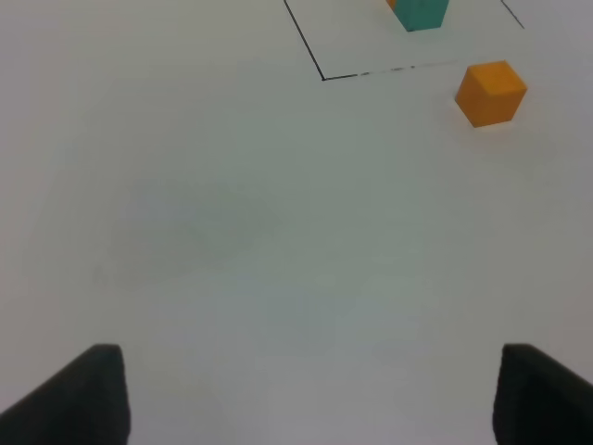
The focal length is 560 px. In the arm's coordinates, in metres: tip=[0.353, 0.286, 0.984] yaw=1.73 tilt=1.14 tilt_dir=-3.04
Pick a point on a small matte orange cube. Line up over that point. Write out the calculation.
Small matte orange cube: pixel (491, 93)
Where the gripper would land: below the picture
Gap right in the picture ≈ 0.176 m
Gap up in the picture ≈ 0.335 m
Picture right, in the arm's axes = (cos(yaw), sin(yaw)) = (cos(1.73), sin(1.73)) = (-0.159, 0.987)
Picture up, in the arm's axes = (-sin(yaw), cos(yaw)) = (-0.987, -0.159)
Move = gap right · picture right + gap up · picture up = 0.176 · (-0.159, 0.987) + 0.335 · (-0.987, -0.159) = (-0.359, 0.120) m
Target = tip + move = (0.353, 0.286) + (-0.359, 0.120) = (-0.006, 0.406) m
Distance to move = √((-0.359)² + 0.120²) = 0.379 m
Lined up before the move (within 0.02 m)? 0.379 ≥ 0.02, so no
